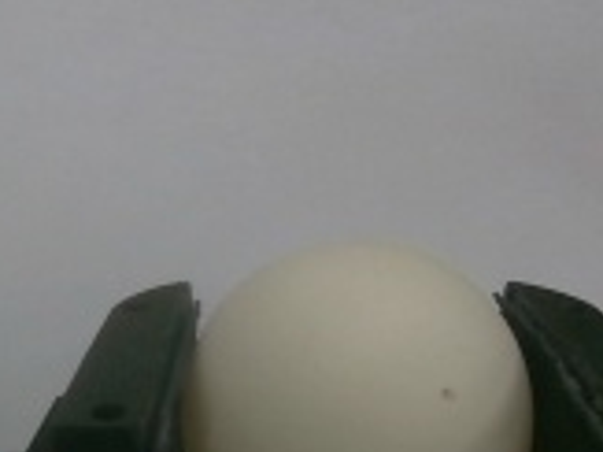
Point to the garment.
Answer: garment not found
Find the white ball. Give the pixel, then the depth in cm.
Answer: (356, 413), 7 centimeters
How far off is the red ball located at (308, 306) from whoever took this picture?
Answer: not in view
